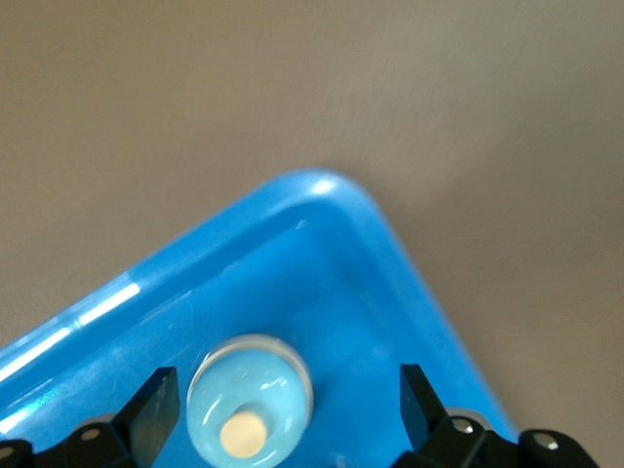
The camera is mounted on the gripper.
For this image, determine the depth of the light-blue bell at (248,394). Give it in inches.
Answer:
6.4
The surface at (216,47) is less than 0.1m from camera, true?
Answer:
No.
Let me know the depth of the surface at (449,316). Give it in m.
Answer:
0.213
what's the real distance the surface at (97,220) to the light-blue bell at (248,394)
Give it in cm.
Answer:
12.2
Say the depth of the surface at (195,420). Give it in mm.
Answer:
170
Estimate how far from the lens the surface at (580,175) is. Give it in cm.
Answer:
21.6
